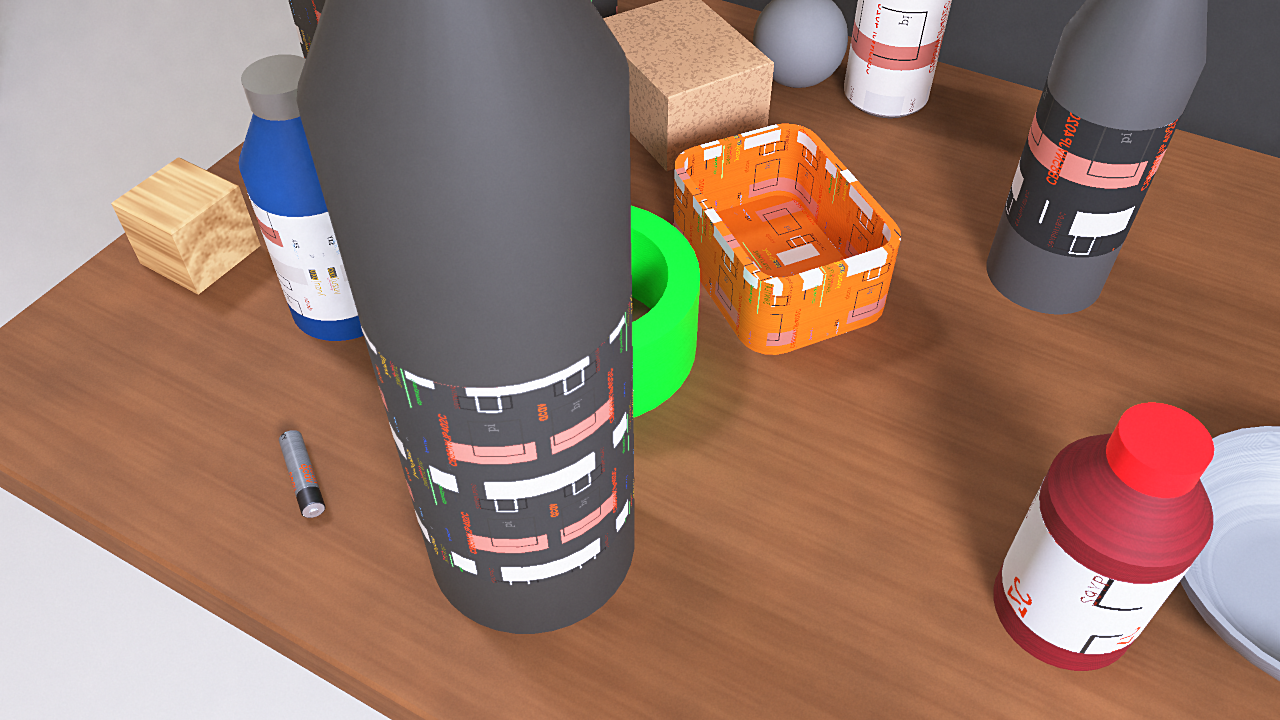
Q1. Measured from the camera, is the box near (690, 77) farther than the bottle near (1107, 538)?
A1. yep

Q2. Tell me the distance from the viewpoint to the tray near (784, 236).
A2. ~22.9 inches

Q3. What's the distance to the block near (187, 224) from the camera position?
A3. ~20.9 inches

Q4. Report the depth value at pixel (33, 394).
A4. ~20.2 inches

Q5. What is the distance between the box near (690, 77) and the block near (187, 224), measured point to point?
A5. ~11.0 inches

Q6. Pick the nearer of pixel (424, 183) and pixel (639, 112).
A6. pixel (424, 183)

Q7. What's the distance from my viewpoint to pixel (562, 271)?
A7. ~11.3 inches

